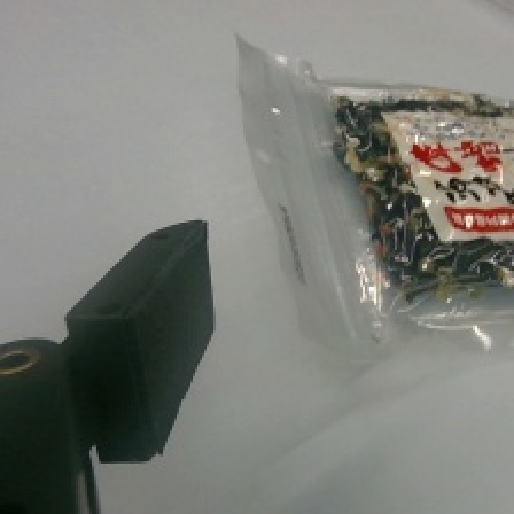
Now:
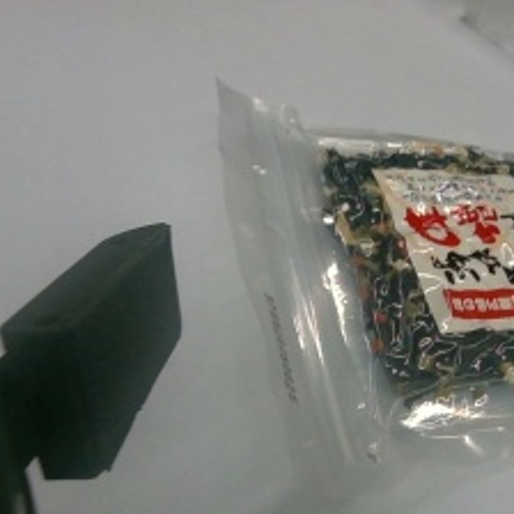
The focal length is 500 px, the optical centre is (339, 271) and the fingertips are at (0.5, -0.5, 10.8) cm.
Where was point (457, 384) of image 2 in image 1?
[456, 284]
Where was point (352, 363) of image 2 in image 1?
[358, 264]
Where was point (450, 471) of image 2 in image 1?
[448, 353]
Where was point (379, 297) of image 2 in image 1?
[384, 213]
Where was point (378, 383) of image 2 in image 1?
[381, 281]
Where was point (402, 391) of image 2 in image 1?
[404, 287]
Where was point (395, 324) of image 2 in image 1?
[399, 235]
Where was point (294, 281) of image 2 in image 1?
[306, 199]
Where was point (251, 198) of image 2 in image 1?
[268, 133]
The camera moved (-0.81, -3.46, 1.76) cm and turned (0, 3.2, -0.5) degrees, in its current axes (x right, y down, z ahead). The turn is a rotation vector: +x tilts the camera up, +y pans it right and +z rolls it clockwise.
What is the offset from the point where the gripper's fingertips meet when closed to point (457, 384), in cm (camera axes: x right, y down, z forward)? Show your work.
In image 1: (456, 284)
Lens distortion: small
With the camera's turn undone = (456, 284) rotated by (0, -3.2, 0.5) degrees = (427, 285)
Shift in y = 285 - 384 = -99 px
Pixels from centre = 285 - 271 = 14 px
Depth = (focal length · move down - pixels from centre · move ahead) / shift = (500 · (-3.46) - 14 · 1.76) / (-99) = (-1730 - 24.64) / (-99) = -1754.64 / (-99) = 17.7 cm
Right of the camera = (x - centre x) · depth / focal length = (457 - 339) · 17.7 / 500 = 4.2 cm
Down from the camera = (y - centre y) · depth / focal length = (384 - 271) · 17.7 / 500 = 4.0 cm
From the fingertips = (right, down, depth) - fingertips = (4.2, 4.0, 17.7) - (0.5, -0.5, 10.8) = (3.7, 4.5, 6.9) cm
Between the fingers? no
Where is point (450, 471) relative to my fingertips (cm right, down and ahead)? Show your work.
In image 1: (448, 353)
Lens distortion: small
With the camera's turn undone = (448, 353) rotated by (0, -3.2, 0.5) degrees = (418, 353)
Shift in y = 353 - 471 = -118 px
Pixels from centre = 353 - 271 = 82 px
Depth = (focal length · move down - pixels from centre · move ahead) / shift = (500 · (-3.46) - 82 · 1.76) / (-118) = (-1730 - 144.32) / (-118) = -1874.32 / (-118) = 15.9 cm
Right of the camera = (x - centre x) · depth / focal length = (450 - 339) · 15.9 / 500 = 3.5 cm
Down from the camera = (y - centre y) · depth / focal length = (471 - 271) · 15.9 / 500 = 6.4 cm
From the fingertips = (right, down, depth) - fingertips = (3.5, 6.4, 15.9) - (0.5, -0.5, 10.8) = (3.0, 6.9, 5.1) cm
Between the fingers? no
